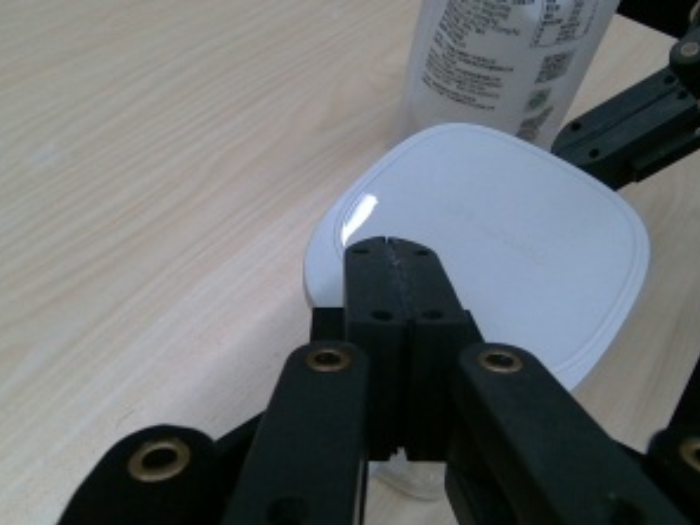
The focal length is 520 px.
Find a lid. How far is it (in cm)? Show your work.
Location: (535, 235)
Endpoints: (341, 198), (636, 292)
Size in pixels = √((636 − 341)² + (292 − 198)²) = 310 px
Actual size ≈ 7.2 cm
Distance = focal length × actual size ÷ size in pixels = 520 × 7.2 ÷ 310 = 12.1 cm
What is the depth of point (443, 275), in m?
0.097
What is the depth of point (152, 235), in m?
0.267
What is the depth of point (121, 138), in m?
0.306
